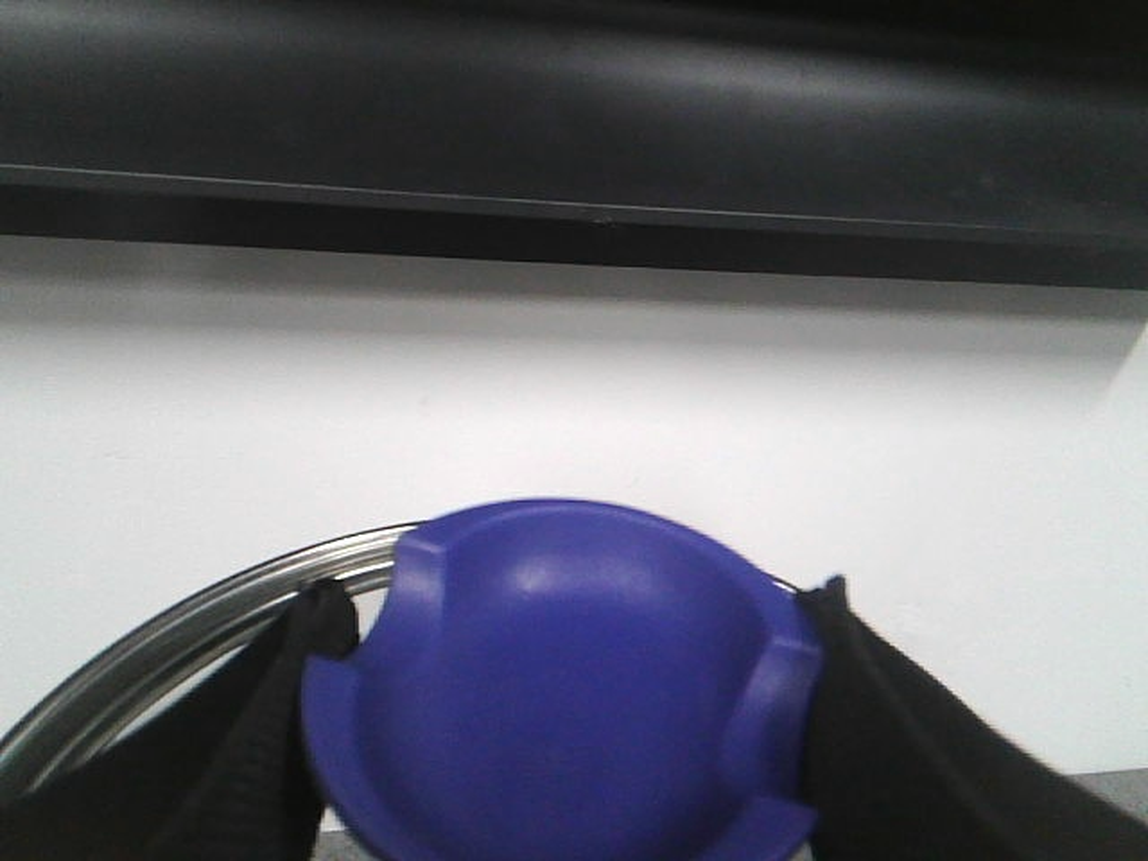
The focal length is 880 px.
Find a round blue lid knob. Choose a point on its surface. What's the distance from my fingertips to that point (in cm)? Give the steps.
Where the fingertips would meet: pixel (572, 646), depth ≈ 11.6 cm
Round blue lid knob: pixel (576, 682), depth ≈ 11.2 cm
Ahead = object depth - fingertip depth = 11.2 - 11.6 = -0.4 cm
Right of the fingertips ≈ 0.1 cm
Down from the fingertips ≈ 0.3 cm
Straight-line distance = sqrt(ahead^2 + right^2 + down^2) = sqrt((-0.4)^2 + 0.1^2 + 0.3^2) = 0.5 cm
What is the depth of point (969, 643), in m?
0.489
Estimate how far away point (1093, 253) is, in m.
0.367
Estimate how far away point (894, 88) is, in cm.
35.9
